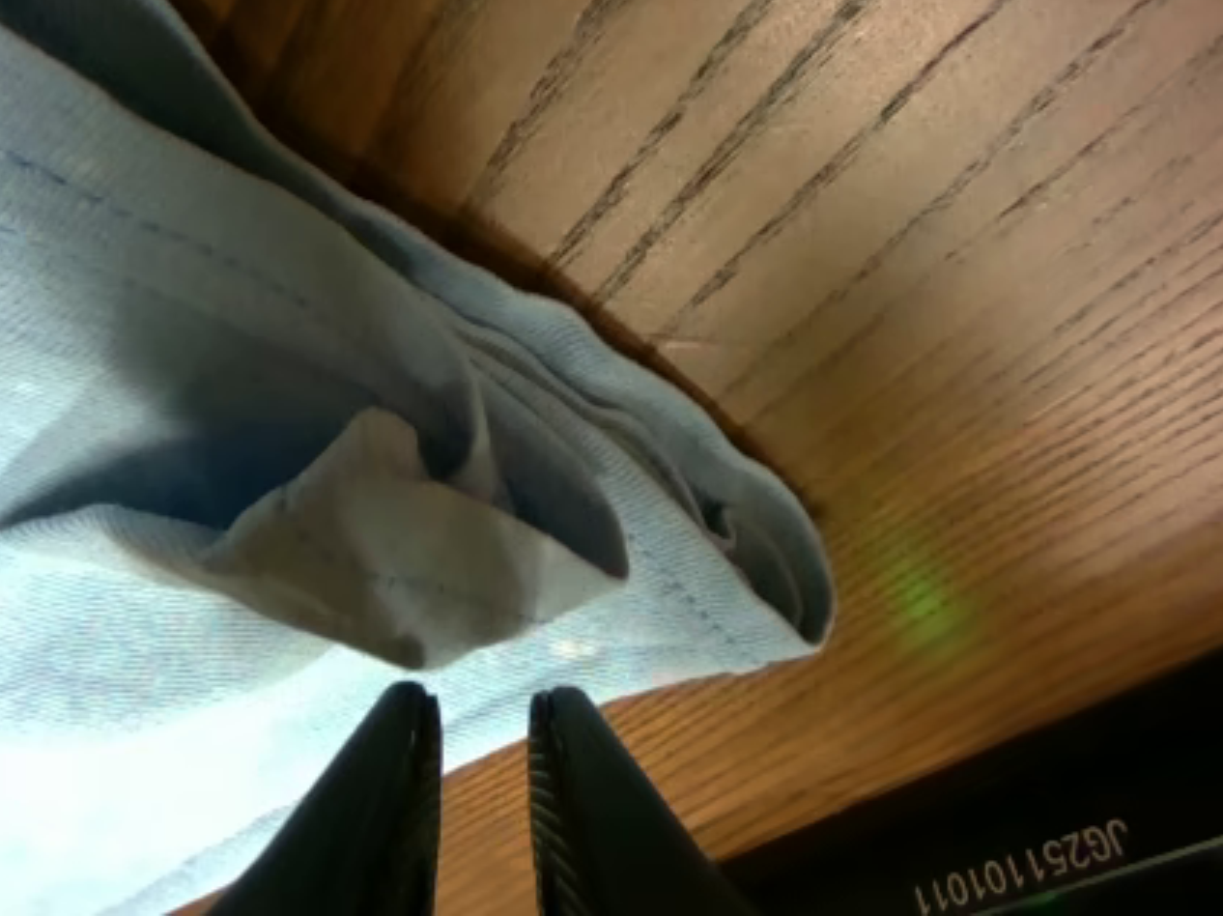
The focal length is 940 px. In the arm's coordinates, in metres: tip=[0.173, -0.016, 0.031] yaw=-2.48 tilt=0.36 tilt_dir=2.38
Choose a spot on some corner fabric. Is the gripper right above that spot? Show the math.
Corner fabric: at (79, 453)
Spot straight below the gripper: (470, 540)
Error right in the picture ≈ -0.047 m
Error up in the picture ≈ 0.006 m
Picture right, in the arm's axes = (cos(yaw), sin(yaw)) = (cos(-2.48), sin(-2.48)) = (-0.789, -0.614)
Picture up, in the arm's axes = (-sin(yaw), cos(yaw)) = (0.614, -0.789)
Move = error right × picture right + error up × picture up = -0.047 × (-0.789, -0.614) + 0.006 × (0.614, -0.789) = (0.041, 0.024) m
Goal = tip + move = (0.173, -0.016) + (0.041, 0.024) = (0.214, 0.008) m
Length of the move = √(0.041² + 0.024²) = 0.048 m
Lined up (within 0.02 m)? 0.048 ≥ 0.02, so no
